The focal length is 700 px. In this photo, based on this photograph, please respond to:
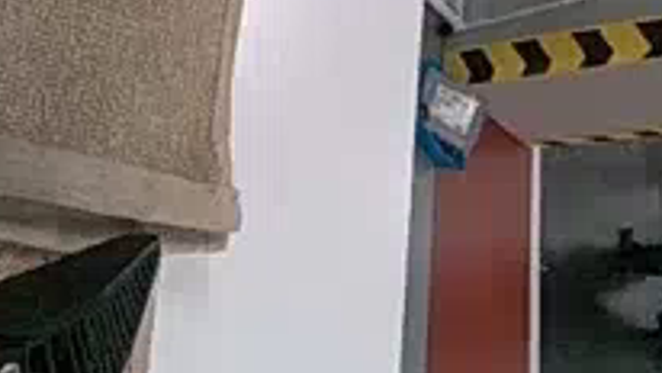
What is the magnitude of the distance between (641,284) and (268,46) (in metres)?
4.786

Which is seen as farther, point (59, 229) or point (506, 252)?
point (506, 252)

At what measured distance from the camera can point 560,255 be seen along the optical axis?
10.646 feet

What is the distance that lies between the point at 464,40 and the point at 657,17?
0.608 metres

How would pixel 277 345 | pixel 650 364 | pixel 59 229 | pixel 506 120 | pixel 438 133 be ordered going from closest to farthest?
pixel 59 229 → pixel 277 345 → pixel 438 133 → pixel 506 120 → pixel 650 364

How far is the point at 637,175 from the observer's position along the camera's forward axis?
15.656 feet

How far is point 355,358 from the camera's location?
1.180 ft

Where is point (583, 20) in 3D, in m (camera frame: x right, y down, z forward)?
(0.756, -0.494, 1.984)

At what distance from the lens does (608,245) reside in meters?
3.971

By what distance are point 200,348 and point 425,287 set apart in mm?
1993

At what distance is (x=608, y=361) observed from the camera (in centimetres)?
377.9

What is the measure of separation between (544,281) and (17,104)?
3060 mm

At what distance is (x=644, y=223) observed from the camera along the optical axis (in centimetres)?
477.0

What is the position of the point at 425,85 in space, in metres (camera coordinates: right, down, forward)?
(0.281, -0.299, 2.023)

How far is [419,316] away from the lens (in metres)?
2.179

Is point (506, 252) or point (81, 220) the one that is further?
point (506, 252)

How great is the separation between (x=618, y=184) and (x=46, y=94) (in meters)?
4.475

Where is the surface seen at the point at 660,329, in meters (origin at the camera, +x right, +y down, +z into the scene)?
(2.267, 0.987, 4.694)

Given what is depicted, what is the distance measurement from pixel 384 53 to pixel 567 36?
178.7 centimetres

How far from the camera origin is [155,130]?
263 mm

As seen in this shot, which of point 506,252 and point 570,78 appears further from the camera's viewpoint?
point 506,252

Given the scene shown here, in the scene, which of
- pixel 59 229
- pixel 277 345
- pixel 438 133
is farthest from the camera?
pixel 438 133

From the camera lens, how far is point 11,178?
203 millimetres
